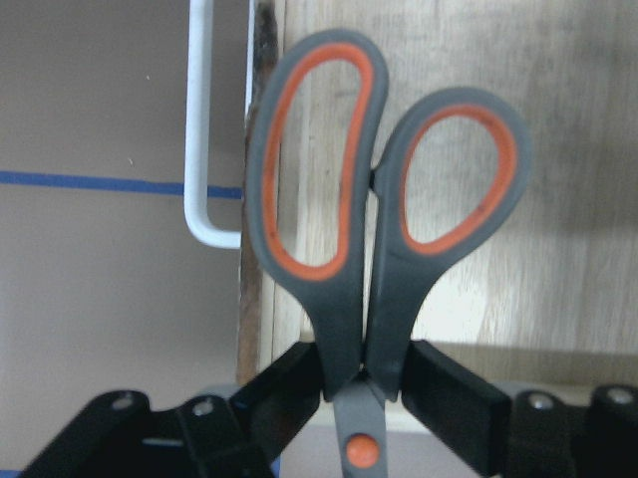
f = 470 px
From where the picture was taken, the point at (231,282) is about 37.4 cm away.
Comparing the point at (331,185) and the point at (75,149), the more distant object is the point at (75,149).
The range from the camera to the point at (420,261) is 12.4 cm.
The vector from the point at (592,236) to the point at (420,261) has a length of 18.2 cm.
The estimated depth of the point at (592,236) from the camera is 25.8 cm.
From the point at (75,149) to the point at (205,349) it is 18.5 cm.
